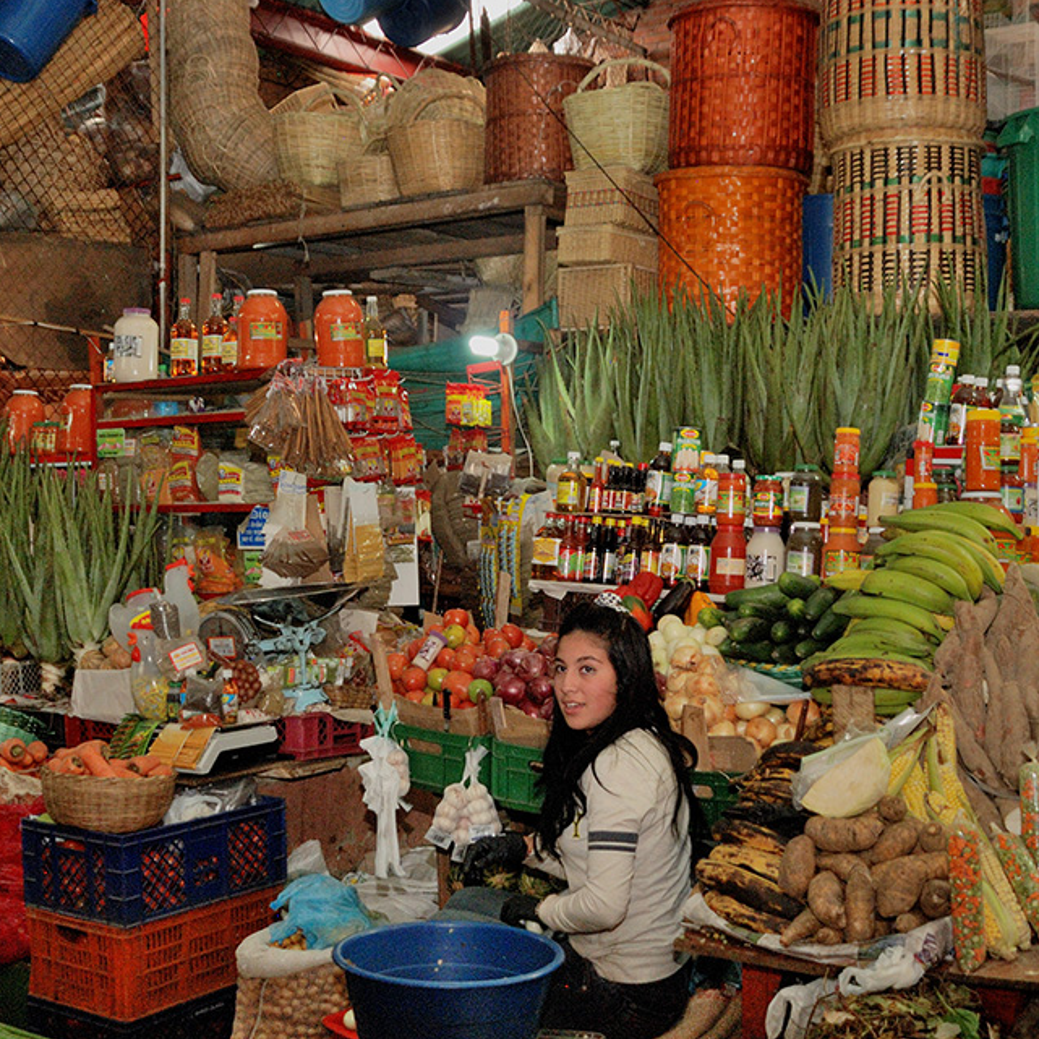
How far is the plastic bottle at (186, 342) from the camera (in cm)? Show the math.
Opposite edges: (184, 299), (184, 376)
Actual size ≈ 35.4 cm
Apparent size = 376 - 299 = 77 px
Focal length ≈ 1350 px
Distance from the camera = focal length * actual size / apparent size = 1350 * 35.4 / 77 = 620.6 cm
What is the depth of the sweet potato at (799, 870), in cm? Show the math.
Opposite edges: (809, 837), (786, 893)
Actual size ≈ 13.9 cm
Apparent size = sqrt((809 - 786)^2 + (893 - 837)^2) = 61 px
Distance from the camera = focal length * actual size / apparent size = 1350 * 13.9 / 61 = 307.6 cm
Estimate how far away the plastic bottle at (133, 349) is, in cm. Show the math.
Opposite edges: (136, 307), (136, 381)
Actual size ≈ 36.8 cm
Apparent size = 381 - 307 = 74 px
Distance from the camera = focal length * actual size / apparent size = 1350 * 36.8 / 74 = 671.4 cm
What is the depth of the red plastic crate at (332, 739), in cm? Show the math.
Opposite edges: (281, 730), (373, 730)
Actual size ≈ 33.0 cm
Apparent size = 373 - 281 = 92 px
Distance from the camera = focal length * actual size / apparent size = 1350 * 33.0 / 92 = 484.2 cm
